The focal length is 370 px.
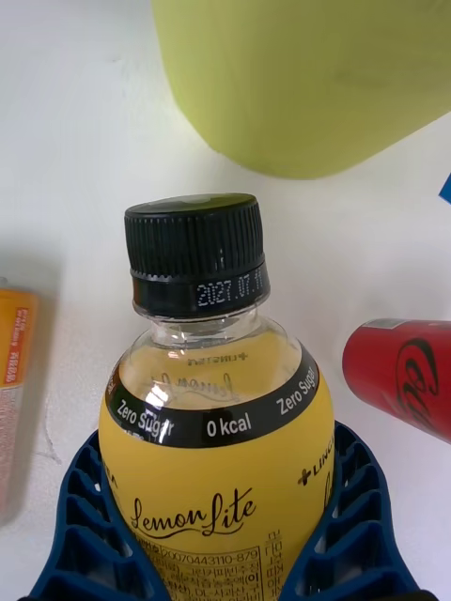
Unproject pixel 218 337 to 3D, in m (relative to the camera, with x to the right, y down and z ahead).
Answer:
(-0.001, 0.009, 0.092)

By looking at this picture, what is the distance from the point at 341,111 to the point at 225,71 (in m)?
0.046

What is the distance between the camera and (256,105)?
14.8cm

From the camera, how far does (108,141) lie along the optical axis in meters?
0.205

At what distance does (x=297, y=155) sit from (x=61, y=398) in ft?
0.586

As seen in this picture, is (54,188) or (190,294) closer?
(190,294)

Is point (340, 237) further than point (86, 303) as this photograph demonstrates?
Yes

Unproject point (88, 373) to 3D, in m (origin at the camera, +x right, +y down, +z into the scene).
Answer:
(-0.074, 0.040, 0.202)

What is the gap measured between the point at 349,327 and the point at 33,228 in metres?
0.190

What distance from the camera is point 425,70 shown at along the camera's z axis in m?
0.112

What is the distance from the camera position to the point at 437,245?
0.759 ft

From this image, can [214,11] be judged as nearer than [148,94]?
Yes

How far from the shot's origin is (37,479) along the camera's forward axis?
0.197m

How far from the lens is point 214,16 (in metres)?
0.116

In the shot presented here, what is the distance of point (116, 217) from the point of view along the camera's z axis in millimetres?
205

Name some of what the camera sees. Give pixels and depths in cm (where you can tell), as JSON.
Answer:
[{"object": "red can", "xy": [403, 370], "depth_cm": 15.8}, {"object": "light green bin", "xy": [311, 75], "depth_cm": 11.9}, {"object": "orange-white can", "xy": [12, 394]}, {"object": "yellow plastic bottle", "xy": [216, 451], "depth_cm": 8.1}]

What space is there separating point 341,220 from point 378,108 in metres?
0.094

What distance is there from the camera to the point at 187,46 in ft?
0.478
